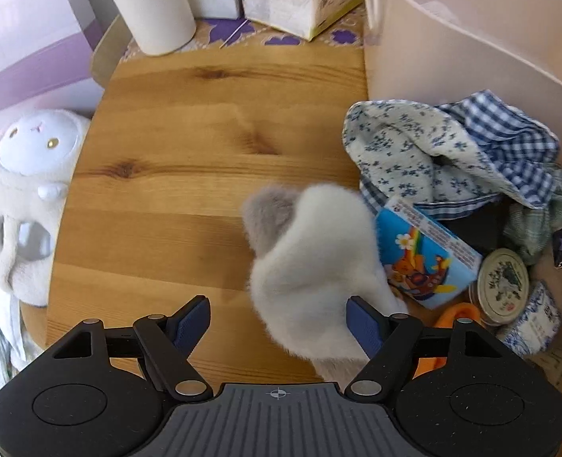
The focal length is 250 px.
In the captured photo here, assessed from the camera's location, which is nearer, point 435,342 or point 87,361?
point 87,361

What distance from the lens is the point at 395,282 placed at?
0.15 meters

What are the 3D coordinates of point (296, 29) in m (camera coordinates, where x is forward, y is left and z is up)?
(0.186, -0.017, 0.199)

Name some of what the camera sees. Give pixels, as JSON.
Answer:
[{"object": "wooden table", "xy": [185, 193]}, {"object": "blue cartoon carton", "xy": [425, 258]}]

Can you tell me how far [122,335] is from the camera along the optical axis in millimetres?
75

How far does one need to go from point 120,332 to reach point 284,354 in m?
0.11

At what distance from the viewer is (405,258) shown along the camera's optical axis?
0.14 meters

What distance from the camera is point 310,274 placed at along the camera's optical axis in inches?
5.00

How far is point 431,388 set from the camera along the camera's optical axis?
0.156 feet

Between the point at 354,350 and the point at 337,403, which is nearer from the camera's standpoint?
the point at 337,403

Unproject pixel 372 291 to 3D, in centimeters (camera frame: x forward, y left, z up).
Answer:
(12.7, -5.1, -3.5)

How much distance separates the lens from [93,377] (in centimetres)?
4.6

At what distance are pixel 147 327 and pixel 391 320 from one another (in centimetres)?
9.9

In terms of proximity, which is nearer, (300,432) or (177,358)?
(300,432)

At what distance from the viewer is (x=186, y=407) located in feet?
0.15

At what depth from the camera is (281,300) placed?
0.13 m

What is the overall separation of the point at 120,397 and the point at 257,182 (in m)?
0.15

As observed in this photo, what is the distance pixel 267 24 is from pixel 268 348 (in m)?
0.31
